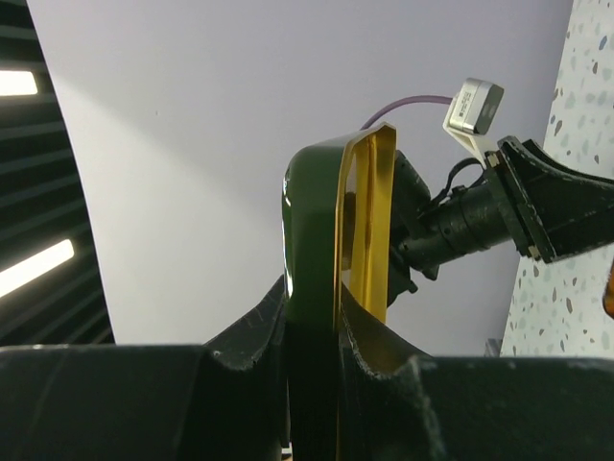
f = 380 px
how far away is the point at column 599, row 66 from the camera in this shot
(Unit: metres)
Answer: 0.436 m
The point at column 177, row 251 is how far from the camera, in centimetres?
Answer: 84.8 cm
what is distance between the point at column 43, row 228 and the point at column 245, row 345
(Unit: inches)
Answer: 95.0 in
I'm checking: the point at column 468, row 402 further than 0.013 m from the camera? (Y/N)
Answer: Y
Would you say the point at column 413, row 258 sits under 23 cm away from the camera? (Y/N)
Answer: N
